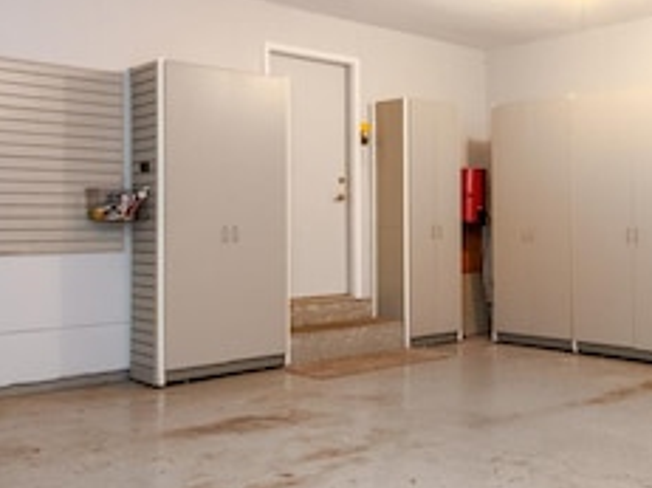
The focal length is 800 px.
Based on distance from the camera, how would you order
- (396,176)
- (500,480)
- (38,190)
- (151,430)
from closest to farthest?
(500,480) < (151,430) < (38,190) < (396,176)

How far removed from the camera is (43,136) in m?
5.78

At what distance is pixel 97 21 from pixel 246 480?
360 cm

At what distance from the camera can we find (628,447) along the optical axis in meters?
3.67

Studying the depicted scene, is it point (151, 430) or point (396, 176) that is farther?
point (396, 176)

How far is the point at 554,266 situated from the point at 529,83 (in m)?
1.99

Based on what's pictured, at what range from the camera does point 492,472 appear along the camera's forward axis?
345cm

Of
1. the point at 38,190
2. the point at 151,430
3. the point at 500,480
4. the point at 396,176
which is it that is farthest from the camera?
the point at 396,176

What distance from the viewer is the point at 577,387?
5.05 metres

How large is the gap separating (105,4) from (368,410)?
332 centimetres

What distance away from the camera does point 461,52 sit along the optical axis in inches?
303

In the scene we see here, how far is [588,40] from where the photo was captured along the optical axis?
6.78m

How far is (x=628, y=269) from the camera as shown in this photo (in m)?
5.80

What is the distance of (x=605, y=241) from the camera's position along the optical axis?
5.98 metres

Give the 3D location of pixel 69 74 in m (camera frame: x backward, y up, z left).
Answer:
(-5.84, 1.12, 1.59)

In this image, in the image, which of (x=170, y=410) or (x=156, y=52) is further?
(x=156, y=52)

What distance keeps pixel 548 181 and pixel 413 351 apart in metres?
1.80

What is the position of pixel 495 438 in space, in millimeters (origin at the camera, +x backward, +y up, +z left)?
(-3973, -984, -864)

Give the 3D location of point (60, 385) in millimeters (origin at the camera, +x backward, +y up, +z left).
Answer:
(-5809, -901, 1605)

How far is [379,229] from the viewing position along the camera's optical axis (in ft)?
23.2

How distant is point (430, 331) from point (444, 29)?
2.69m

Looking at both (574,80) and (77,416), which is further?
(574,80)

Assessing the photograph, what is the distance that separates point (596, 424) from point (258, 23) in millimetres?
4100
